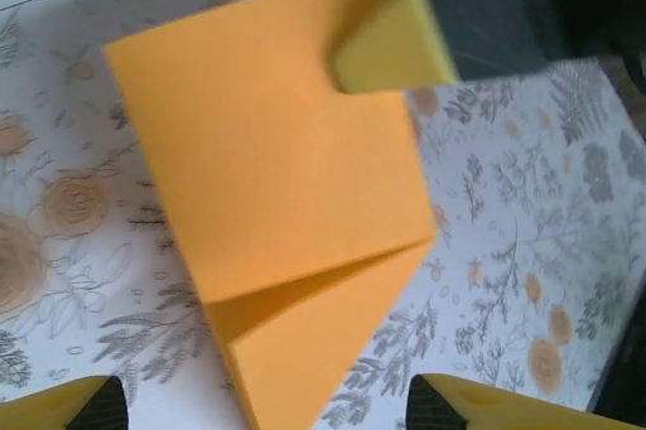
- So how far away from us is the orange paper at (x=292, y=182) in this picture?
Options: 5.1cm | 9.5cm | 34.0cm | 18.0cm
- 18.0cm
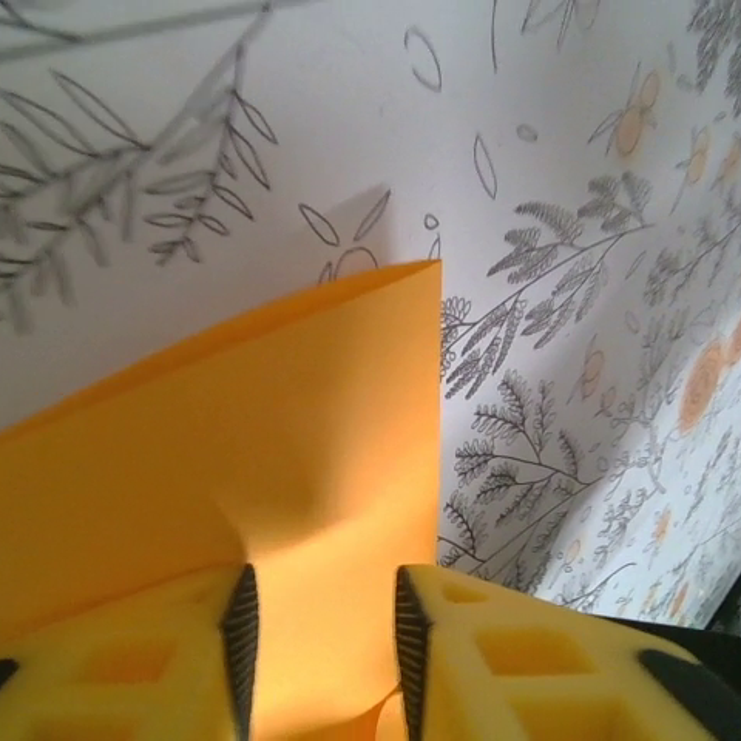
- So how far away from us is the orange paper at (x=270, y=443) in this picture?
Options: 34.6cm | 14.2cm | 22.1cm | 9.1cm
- 9.1cm
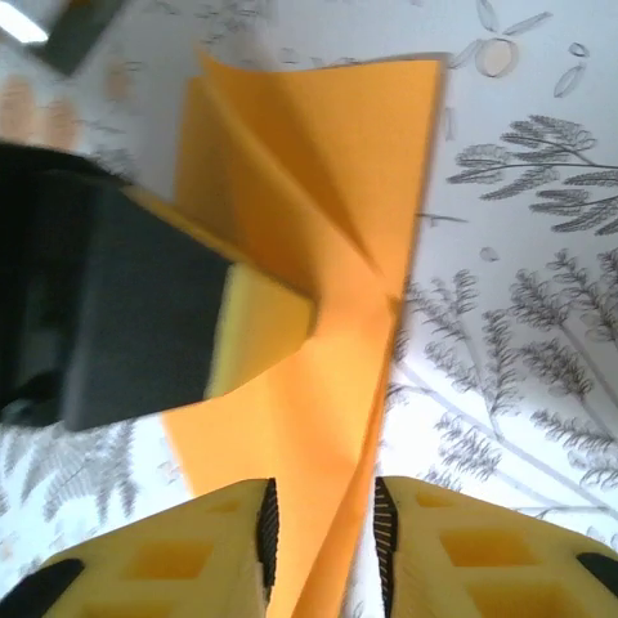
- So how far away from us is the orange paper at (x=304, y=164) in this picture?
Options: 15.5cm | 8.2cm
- 15.5cm
